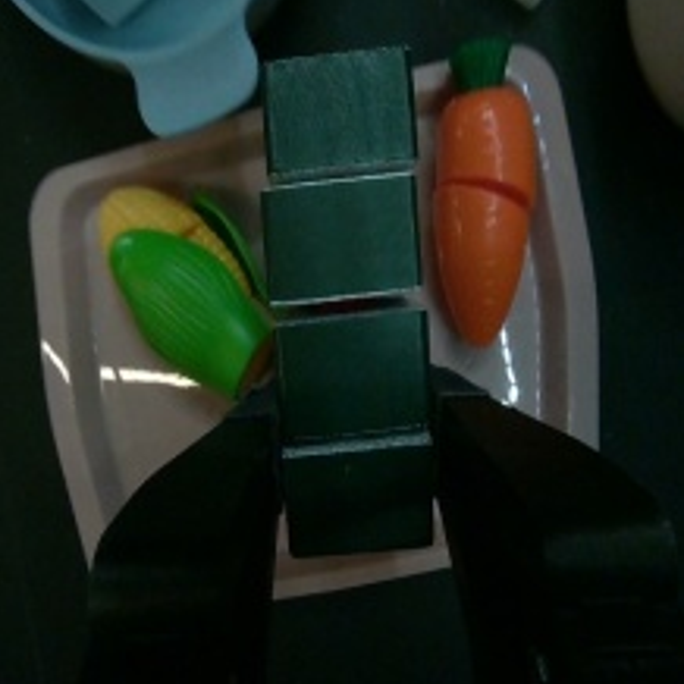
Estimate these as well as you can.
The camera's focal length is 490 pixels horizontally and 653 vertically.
Quick check: how far is the carrot at x=484, y=199 from the tray at x=114, y=434? Use a full sentence.
Answer:
Measured point to point, the carrot at x=484, y=199 and the tray at x=114, y=434 are 168 mm apart.
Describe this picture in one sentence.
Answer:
A black gripper holds a row of dark green blocks above a pale tray with a toy carrot and a toy corn cob on it, with part of a light blue container nearby.
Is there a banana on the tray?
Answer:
No, there is no banana on the tray.
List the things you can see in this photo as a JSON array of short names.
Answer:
["toy carrot", "toy corn", "dark green blocks", "pale tray", "light blue container", "black gripper fingers"]
Which of the two, the tray at x=114, y=434 or the point at x=196, y=296, is further from the camera? Use a full sentence.
Answer:
Of the tray at x=114, y=434 and the point at x=196, y=296, the one sitting further away is the tray.
Depth reading at the carrot at x=484, y=199? Use a full sentence.
Answer:
The depth of the carrot at x=484, y=199 is 171 mm.
Between the point at x=487, y=92 and the point at x=440, y=676, which is at greater depth? Use a full sentence.
Answer:
Of the point at x=487, y=92 and the point at x=440, y=676, the one with the larger depth is the point at x=440, y=676.
